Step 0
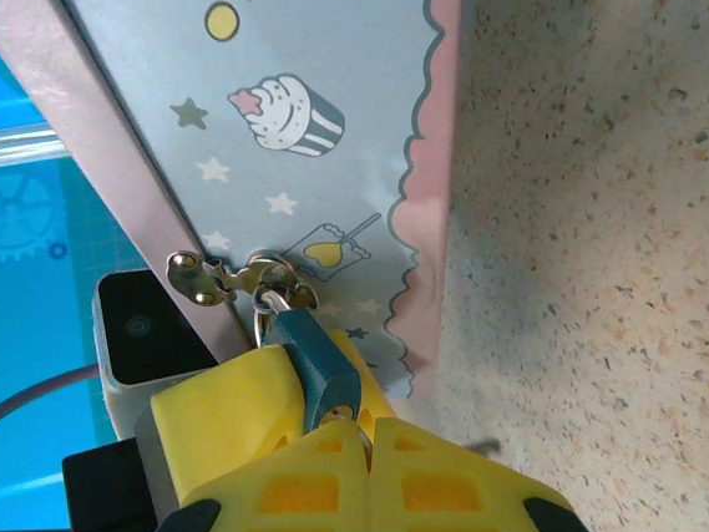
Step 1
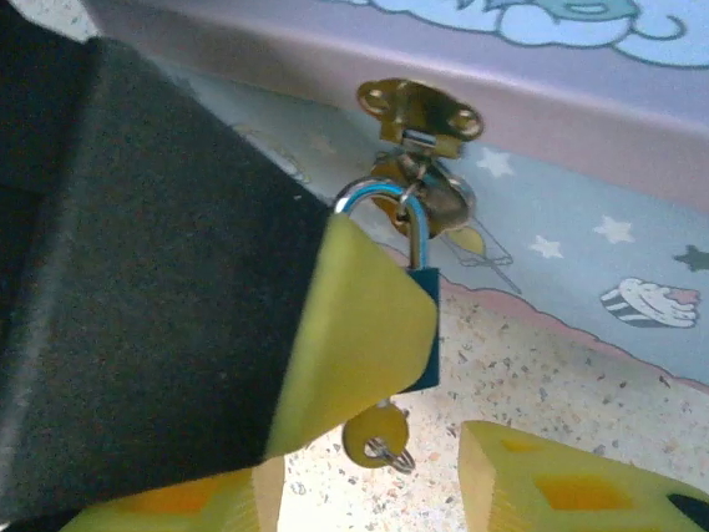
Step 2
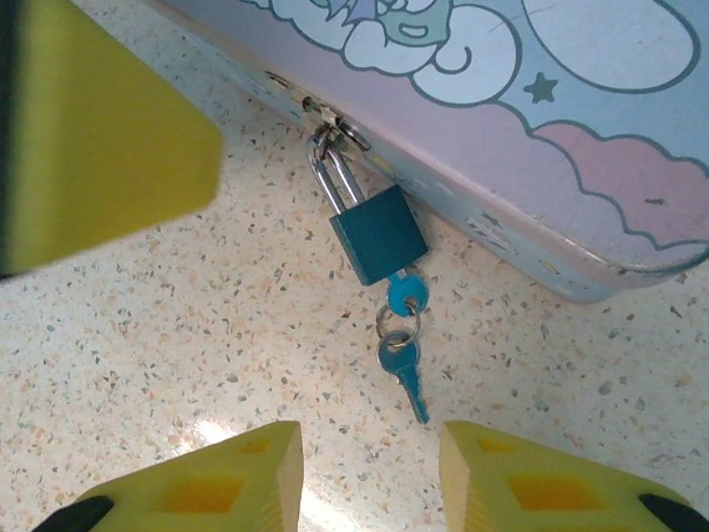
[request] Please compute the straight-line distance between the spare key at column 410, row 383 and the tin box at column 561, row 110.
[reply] 9.8 centimetres
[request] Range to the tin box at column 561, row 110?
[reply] 8.6 centimetres
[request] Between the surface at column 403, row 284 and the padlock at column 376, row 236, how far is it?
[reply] 2.0 centimetres
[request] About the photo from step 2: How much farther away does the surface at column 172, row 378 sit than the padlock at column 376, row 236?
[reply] 3.4 centimetres
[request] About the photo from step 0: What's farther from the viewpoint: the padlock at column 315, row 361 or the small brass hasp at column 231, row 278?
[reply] The small brass hasp
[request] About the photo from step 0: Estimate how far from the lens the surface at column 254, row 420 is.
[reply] 9.8 centimetres
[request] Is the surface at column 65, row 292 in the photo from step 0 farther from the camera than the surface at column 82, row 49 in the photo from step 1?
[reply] Yep
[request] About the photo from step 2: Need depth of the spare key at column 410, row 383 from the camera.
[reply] 15.7 centimetres
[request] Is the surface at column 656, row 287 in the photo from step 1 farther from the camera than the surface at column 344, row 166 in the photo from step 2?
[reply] Nope
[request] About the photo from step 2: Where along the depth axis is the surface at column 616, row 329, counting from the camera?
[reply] 14.3 centimetres
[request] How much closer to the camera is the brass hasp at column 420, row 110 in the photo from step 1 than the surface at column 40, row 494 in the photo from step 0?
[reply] 60.4 centimetres
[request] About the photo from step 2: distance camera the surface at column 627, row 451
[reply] 13.7 centimetres
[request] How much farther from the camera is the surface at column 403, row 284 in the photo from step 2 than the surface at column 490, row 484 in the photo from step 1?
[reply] 8.9 centimetres
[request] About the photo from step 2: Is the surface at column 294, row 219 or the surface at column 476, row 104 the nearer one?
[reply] The surface at column 476, row 104
